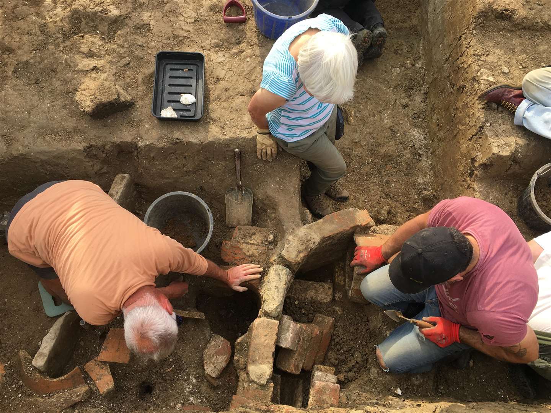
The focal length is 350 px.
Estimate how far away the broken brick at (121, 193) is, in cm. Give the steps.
Edges: (127, 173), (127, 210)
Physical size: about 32.6 cm
Size in the image = 210 - 173 = 37 px
Distance from the camera = focal length * physical size / size in the image = 350 * 32.6 / 37 = 308.4 cm
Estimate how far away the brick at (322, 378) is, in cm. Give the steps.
Edges: (311, 377), (337, 377)
Physical size: about 18.5 cm
Size in the image = 337 - 311 = 26 px
Distance from the camera = focal length * physical size / size in the image = 350 * 18.5 / 26 = 249.0 cm
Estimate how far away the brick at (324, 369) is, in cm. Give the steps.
Edges: (312, 368), (335, 370)
Physical size: about 16.4 cm
Size in the image = sqrt((335 - 312)^2 + (370 - 368)^2) = 23 px
Distance from the camera = focal length * physical size / size in the image = 350 * 16.4 / 23 = 249.6 cm
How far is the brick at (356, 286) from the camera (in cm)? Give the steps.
Edges: (356, 266), (359, 303)
Physical size: about 31.1 cm
Size in the image = sqrt((359 - 356)^2 + (303 - 266)^2) = 37 px
Distance from the camera = focal length * physical size / size in the image = 350 * 31.1 / 37 = 294.2 cm
